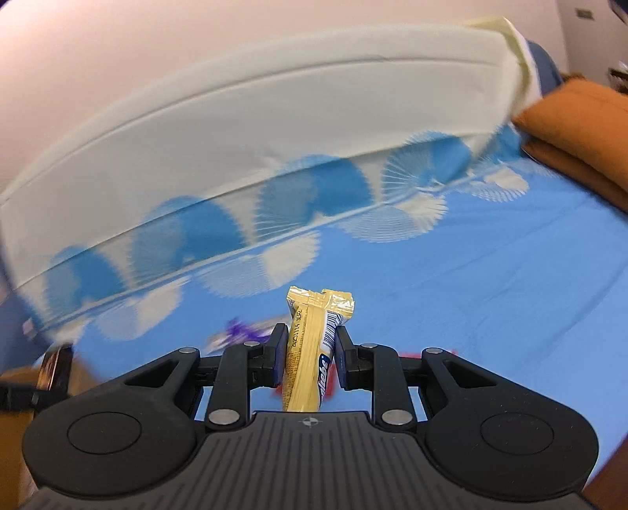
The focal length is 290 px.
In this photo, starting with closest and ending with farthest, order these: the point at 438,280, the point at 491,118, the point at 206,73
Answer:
the point at 438,280 < the point at 206,73 < the point at 491,118

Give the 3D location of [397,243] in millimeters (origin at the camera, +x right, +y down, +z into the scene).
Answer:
(159, -35, 538)

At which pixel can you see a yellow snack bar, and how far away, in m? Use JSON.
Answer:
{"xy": [309, 353], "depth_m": 0.122}

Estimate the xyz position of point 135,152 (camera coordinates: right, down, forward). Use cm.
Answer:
(-36.6, -22.7, 49.9)

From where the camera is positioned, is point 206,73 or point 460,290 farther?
point 206,73

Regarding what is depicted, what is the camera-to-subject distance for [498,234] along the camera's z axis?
0.48 meters

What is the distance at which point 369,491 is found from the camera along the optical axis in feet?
0.12

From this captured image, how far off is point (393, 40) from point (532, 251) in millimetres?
567

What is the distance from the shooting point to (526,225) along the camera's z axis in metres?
0.48

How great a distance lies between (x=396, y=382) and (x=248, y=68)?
0.63 meters

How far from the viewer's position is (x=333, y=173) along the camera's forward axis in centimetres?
61.8

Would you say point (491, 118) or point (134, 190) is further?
point (491, 118)

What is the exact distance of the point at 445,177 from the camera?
66.4 cm

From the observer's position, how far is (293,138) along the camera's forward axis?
1.884ft

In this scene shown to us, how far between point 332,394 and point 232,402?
306mm

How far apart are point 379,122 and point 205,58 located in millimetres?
455

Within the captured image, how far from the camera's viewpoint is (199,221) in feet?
1.93

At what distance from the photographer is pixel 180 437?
0.155ft
